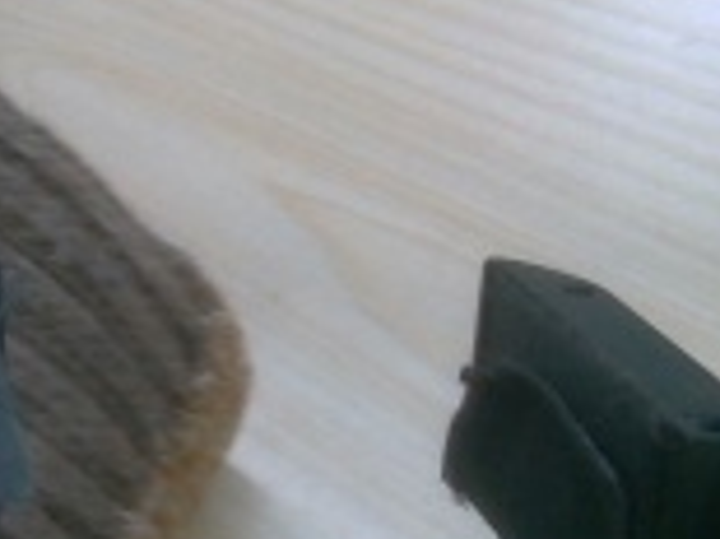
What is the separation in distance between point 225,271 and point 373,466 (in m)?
0.051

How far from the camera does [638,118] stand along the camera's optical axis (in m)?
0.235

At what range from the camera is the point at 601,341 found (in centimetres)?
8.7

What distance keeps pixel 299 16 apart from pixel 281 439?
0.109 metres

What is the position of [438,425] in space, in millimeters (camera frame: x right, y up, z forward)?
(14, -29, 196)

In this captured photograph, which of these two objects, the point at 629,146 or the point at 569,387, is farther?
the point at 629,146

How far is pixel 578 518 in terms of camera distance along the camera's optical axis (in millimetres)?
84

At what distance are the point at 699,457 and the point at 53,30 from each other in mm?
208

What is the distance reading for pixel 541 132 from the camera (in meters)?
0.232

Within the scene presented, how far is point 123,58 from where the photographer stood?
0.239m

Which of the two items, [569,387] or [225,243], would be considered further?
[225,243]

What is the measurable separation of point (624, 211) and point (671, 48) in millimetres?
47

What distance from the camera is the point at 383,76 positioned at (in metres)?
0.239

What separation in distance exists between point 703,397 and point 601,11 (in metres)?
0.185

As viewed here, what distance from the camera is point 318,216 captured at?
0.716ft

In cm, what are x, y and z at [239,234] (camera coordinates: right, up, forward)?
(-2.6, 0.7, 21.5)

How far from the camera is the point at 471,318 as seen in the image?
0.682 feet

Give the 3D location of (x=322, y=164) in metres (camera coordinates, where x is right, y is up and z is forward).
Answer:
(-0.009, 0.023, 0.225)

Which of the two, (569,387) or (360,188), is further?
(360,188)

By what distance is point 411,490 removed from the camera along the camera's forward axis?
0.620ft

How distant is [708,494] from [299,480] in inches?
4.68
